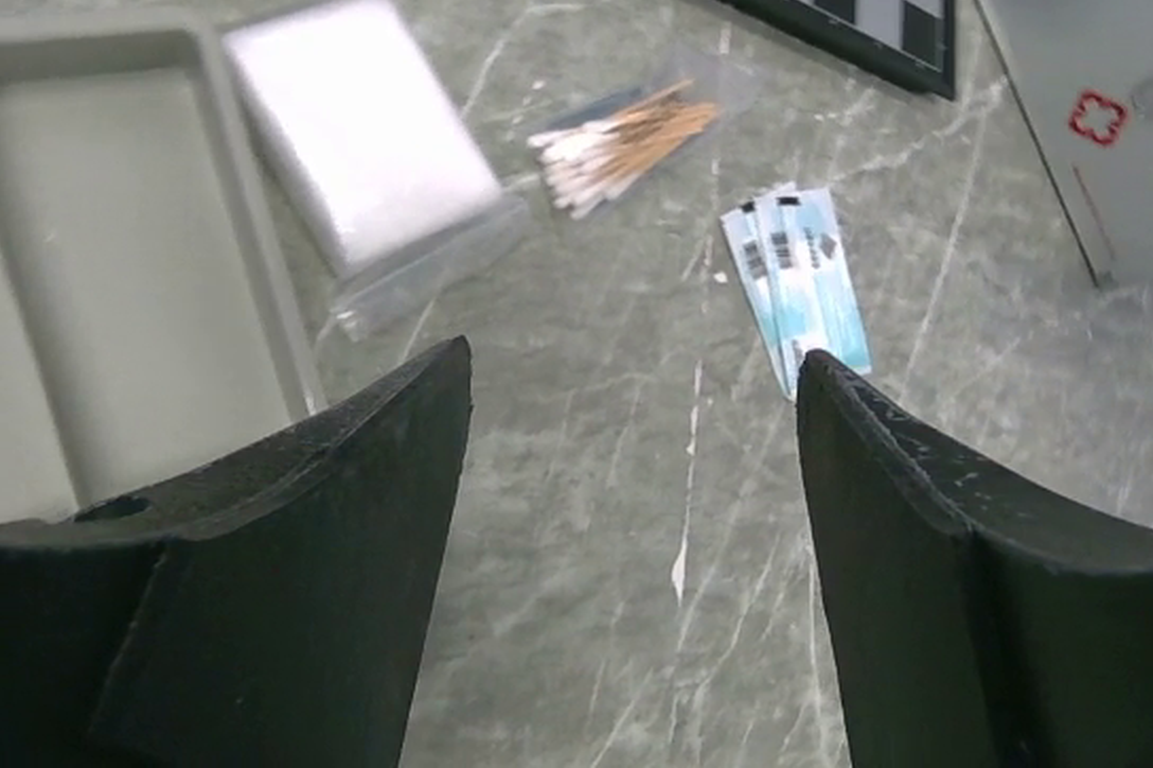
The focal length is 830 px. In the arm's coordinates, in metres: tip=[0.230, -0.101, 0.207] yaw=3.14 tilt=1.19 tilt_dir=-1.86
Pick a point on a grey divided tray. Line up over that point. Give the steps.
Grey divided tray: at (149, 342)
Going straight down, the gripper lands at: (351, 405)
Gap right in the image ~ -0.067 m
Gap up in the image ~ 0.018 m
Image right, in the arm's axes = (cos(yaw), sin(yaw)) = (cos(3.14), sin(3.14)) = (-1.000, 0.002)
Image up, in the arm's axes = (-sin(yaw), cos(yaw)) = (-0.002, -1.000)
Move = gap right * image right + gap up * image up = -0.067 * (-1.000, 0.002) + 0.018 * (-0.002, -1.000) = (0.067, -0.018) m
New position = tip + move = (0.230, -0.101) + (0.067, -0.018) = (0.297, -0.119) m
Distance to move = sqrt(0.067**2 + (-0.018)**2) = 0.069 m
Lined up to begin with (within 0.02 m)? 0.069 >= 0.02, so no
